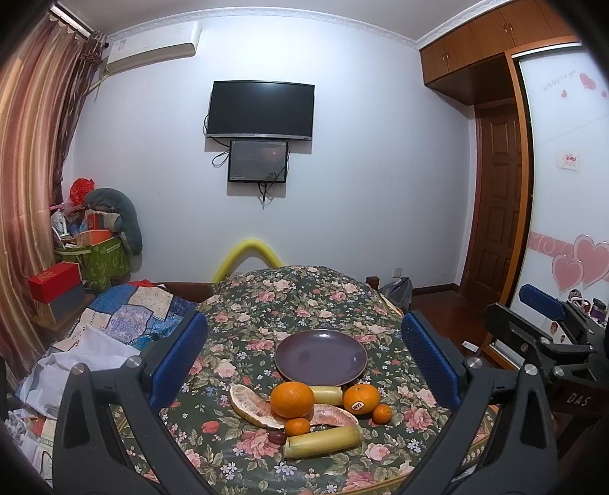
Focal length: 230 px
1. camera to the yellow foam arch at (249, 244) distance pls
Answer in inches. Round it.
64 inches.
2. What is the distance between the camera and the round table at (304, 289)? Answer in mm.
822 millimeters.
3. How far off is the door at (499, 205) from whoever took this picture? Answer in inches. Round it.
62 inches.
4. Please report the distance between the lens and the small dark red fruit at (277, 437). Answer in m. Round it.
0.25 meters.
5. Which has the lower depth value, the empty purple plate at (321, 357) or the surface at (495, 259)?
The empty purple plate at (321, 357).
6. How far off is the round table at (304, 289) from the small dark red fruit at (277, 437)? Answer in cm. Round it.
58 centimeters.
